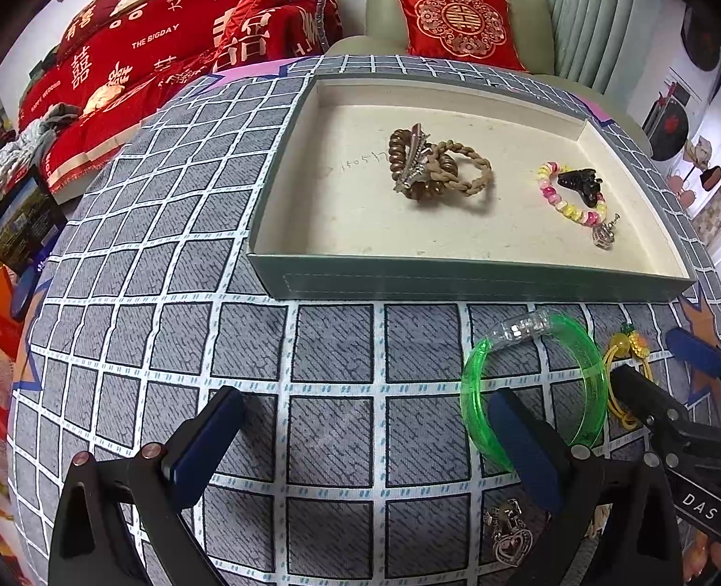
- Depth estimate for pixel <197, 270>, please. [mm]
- 144 millimeters, roughly.
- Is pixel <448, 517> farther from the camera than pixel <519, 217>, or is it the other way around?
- Pixel <519, 217> is further away.
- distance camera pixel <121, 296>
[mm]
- It's roughly 137 millimeters from the lens.
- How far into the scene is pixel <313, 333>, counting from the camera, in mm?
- It's 127 millimeters away.
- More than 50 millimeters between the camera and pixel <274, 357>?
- Yes
